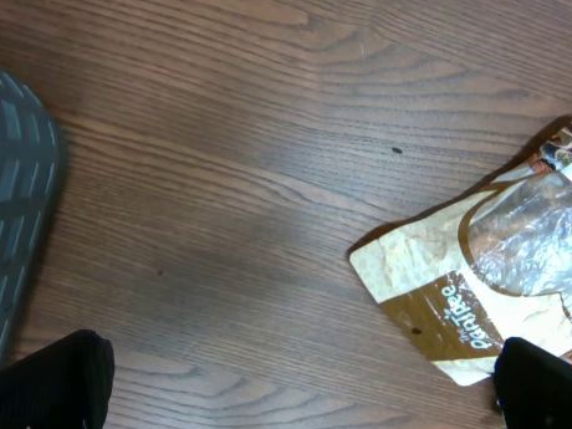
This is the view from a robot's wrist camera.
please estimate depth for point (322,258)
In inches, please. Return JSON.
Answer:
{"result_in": 12.6}
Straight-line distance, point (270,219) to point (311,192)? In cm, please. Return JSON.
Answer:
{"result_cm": 3.8}
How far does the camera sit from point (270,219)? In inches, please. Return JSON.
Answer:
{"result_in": 12.4}
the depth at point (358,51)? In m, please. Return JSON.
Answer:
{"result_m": 0.308}
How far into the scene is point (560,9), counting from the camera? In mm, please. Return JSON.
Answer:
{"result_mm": 317}
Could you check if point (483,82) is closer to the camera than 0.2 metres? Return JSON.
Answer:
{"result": false}
